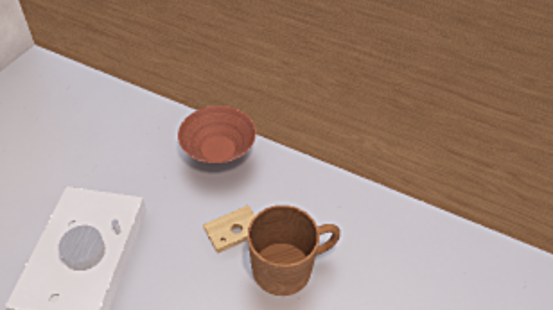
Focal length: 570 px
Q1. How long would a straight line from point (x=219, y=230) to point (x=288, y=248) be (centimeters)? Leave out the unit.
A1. 8.8

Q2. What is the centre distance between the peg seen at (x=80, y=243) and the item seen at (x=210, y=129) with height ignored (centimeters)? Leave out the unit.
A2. 23.6

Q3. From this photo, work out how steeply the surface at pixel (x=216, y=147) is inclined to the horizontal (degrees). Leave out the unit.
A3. 1

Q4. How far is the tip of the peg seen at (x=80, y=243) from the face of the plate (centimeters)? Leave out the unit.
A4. 2.0

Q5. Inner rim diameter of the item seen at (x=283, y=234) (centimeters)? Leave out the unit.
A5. 7.5

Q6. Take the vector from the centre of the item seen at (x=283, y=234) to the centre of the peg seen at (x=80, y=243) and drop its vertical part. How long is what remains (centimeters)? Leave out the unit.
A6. 23.3

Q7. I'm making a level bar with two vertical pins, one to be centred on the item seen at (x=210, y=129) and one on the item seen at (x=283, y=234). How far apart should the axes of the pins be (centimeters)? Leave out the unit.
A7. 20.8

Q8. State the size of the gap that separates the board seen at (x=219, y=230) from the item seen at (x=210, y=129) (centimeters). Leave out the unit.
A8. 6.3

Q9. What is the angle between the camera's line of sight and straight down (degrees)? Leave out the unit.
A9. 41

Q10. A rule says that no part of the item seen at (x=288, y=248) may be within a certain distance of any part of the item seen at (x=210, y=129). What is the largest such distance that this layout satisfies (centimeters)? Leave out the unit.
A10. 11.5

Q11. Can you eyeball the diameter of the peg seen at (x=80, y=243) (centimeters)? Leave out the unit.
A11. 4.9

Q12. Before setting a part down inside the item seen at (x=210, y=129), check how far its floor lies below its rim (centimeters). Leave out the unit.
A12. 3.3

